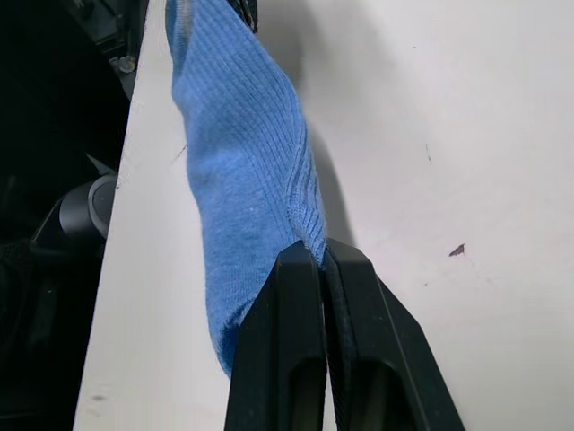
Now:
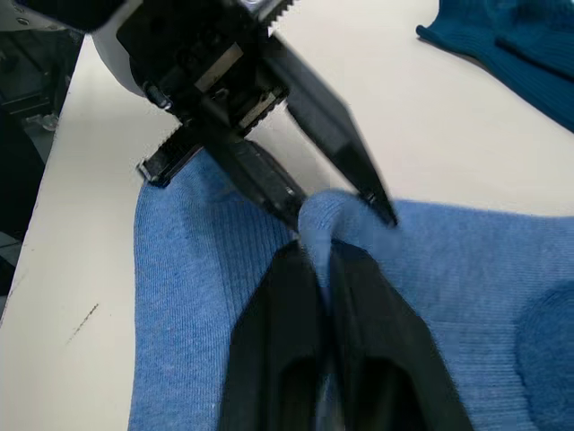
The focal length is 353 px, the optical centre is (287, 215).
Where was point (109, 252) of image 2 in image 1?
hidden
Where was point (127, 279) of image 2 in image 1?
hidden
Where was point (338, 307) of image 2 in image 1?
on the gripper
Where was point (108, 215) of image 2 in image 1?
hidden
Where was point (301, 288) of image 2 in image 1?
on the gripper
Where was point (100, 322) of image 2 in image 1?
hidden
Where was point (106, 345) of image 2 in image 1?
hidden
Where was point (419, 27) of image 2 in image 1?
out of view
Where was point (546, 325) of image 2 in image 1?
out of view
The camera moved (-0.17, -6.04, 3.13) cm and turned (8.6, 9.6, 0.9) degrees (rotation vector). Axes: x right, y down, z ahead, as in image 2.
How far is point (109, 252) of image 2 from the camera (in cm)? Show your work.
In image 1: hidden, so can't triangulate
Depth by eye ~ 17.0 cm
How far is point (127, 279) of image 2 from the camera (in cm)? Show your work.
In image 1: hidden, so can't triangulate
Depth by eye ~ 16.0 cm
